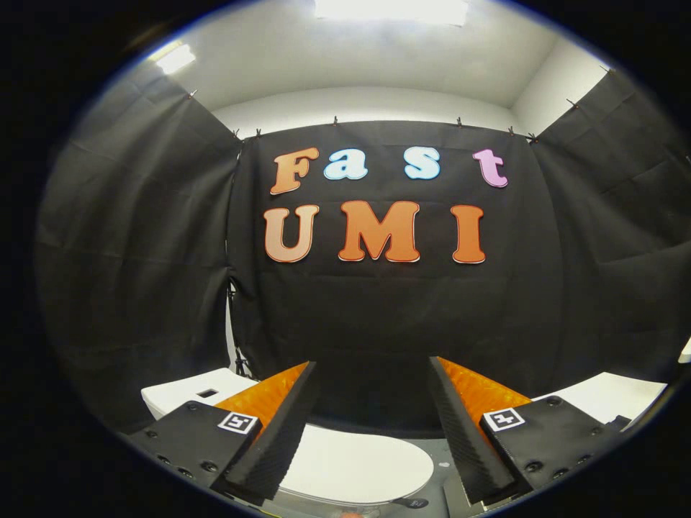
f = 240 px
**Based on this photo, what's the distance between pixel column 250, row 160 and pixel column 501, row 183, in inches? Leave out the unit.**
57.8

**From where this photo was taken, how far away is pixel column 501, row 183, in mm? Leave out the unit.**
1006

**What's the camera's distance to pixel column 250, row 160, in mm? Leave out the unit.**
1279

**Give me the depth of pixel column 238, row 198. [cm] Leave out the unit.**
125.4

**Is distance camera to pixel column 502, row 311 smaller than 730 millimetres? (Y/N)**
N

